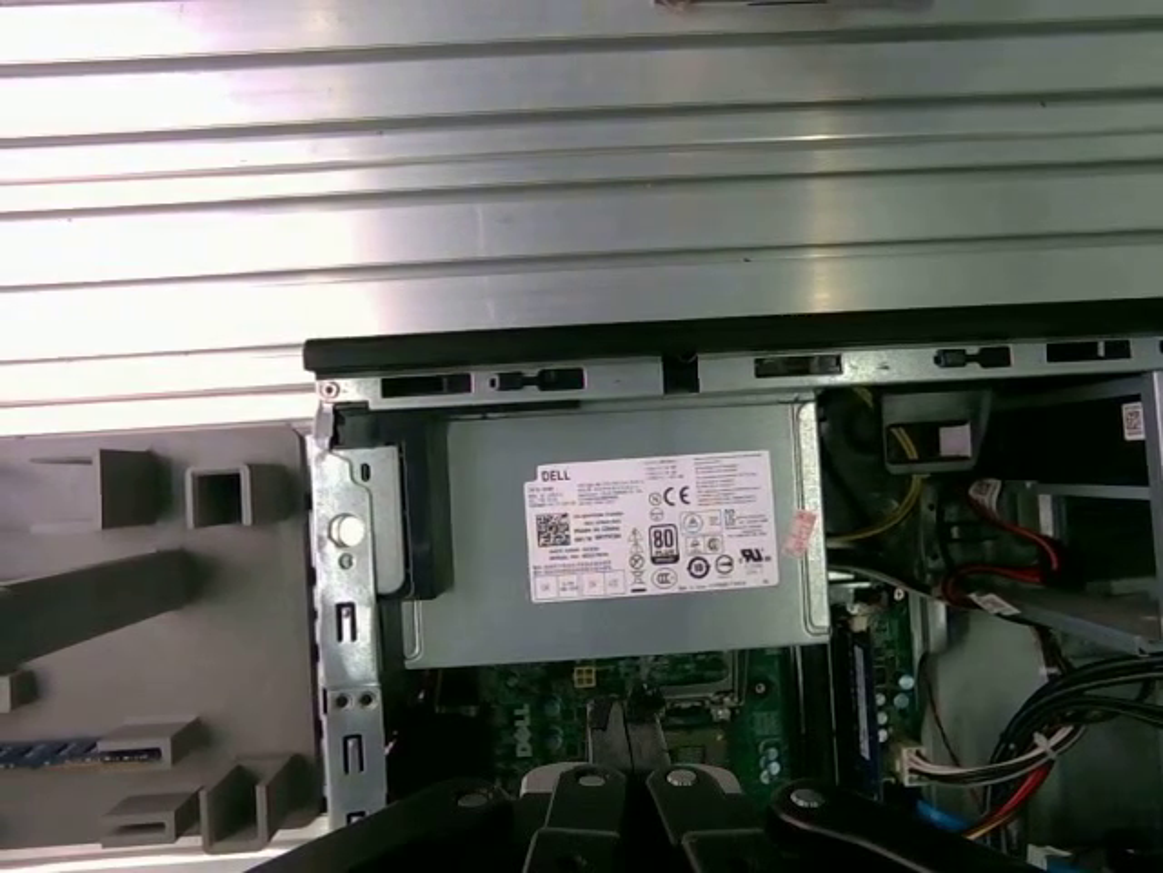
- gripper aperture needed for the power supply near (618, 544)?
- approx. 3.0 in
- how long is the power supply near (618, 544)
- approx. 4.2 in
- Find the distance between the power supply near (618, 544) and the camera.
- approx. 8.8 in
